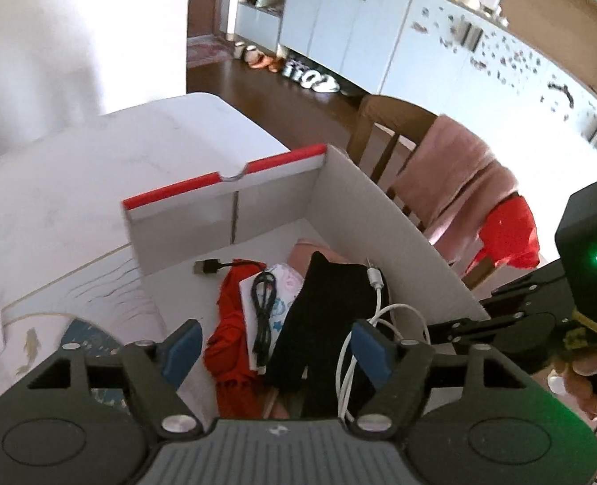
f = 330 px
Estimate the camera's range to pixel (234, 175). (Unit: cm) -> 28.5 centimeters.
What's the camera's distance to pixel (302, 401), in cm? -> 24.4 centimeters or so.
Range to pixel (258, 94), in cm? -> Close to 204.1 centimeters.
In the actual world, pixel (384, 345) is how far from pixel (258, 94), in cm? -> Around 220.6 centimeters, point to point.
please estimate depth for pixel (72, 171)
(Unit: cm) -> Estimated at 37.7 centimeters.
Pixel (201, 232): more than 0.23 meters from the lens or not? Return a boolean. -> true
